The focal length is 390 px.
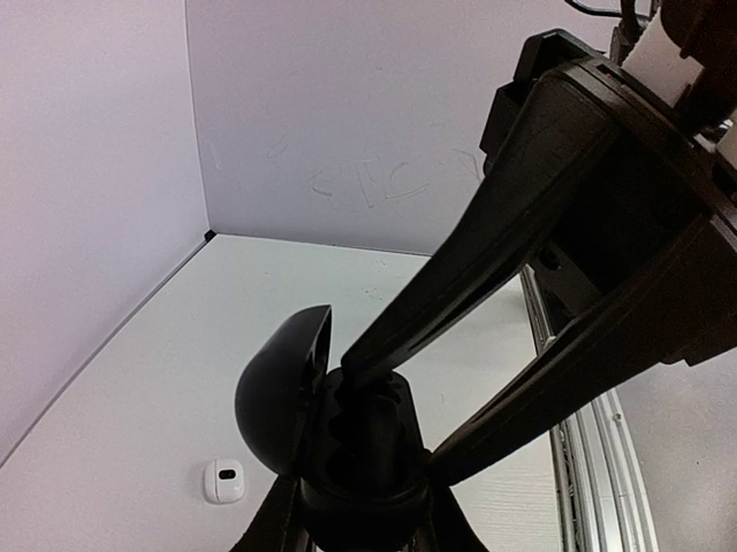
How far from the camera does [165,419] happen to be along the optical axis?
459mm

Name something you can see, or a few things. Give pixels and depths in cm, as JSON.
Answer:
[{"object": "open case", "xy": [282, 397], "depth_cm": 6.5}]

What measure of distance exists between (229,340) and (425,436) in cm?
33.7

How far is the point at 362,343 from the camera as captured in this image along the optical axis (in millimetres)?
79

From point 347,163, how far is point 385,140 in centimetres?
9.6

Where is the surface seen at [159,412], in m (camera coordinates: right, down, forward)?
(-0.271, 0.197, 0.468)

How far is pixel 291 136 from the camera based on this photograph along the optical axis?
799 millimetres

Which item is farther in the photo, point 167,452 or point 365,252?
point 365,252

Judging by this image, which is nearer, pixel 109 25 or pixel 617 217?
pixel 617 217

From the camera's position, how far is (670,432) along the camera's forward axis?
0.40m

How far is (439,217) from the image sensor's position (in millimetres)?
830

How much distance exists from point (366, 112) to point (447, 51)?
0.664 ft

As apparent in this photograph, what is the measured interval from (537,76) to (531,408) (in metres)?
0.09

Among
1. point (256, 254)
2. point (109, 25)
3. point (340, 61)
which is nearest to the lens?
point (109, 25)

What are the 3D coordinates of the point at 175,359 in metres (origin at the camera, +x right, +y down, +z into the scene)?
(-0.283, 0.141, 0.557)

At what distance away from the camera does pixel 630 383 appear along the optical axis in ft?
1.59

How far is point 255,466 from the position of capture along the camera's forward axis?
1.347 feet

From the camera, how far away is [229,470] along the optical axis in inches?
14.99
